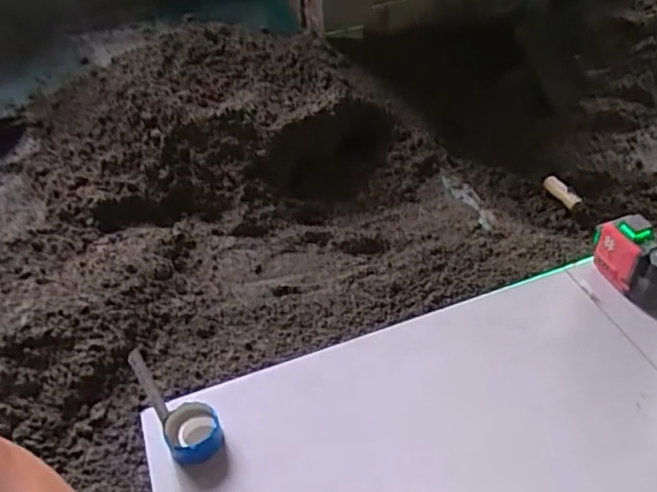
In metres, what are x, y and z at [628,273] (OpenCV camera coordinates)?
(0.498, 0.045, 0.994)

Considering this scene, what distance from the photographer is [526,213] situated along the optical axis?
1329 millimetres

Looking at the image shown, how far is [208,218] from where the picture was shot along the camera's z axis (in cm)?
126.8

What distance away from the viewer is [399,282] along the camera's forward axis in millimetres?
1076

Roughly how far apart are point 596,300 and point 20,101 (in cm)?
153.9

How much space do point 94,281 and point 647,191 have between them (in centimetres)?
117.0

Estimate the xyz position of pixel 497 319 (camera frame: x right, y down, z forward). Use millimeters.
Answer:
(278, 121, 989)

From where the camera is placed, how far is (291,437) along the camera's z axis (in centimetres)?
87.3

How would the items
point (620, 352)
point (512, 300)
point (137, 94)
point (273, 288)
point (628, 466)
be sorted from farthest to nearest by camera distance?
point (137, 94), point (273, 288), point (512, 300), point (620, 352), point (628, 466)

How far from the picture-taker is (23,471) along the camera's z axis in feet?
1.210

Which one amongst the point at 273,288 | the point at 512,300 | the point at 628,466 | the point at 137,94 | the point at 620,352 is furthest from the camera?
the point at 137,94

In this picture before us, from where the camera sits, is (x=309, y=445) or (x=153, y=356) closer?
(x=309, y=445)

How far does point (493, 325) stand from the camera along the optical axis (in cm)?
97.4

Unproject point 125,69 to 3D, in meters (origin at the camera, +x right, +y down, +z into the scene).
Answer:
(-0.456, -0.397, 1.385)

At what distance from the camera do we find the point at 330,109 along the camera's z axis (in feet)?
4.435

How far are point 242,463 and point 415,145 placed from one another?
806mm

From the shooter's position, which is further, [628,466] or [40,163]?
[40,163]

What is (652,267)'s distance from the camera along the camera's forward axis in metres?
0.952

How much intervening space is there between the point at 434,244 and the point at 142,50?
0.867m

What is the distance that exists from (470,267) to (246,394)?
46.0cm

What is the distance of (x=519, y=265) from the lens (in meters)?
1.094

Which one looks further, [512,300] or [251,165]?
[251,165]

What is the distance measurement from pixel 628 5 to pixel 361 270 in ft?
4.570
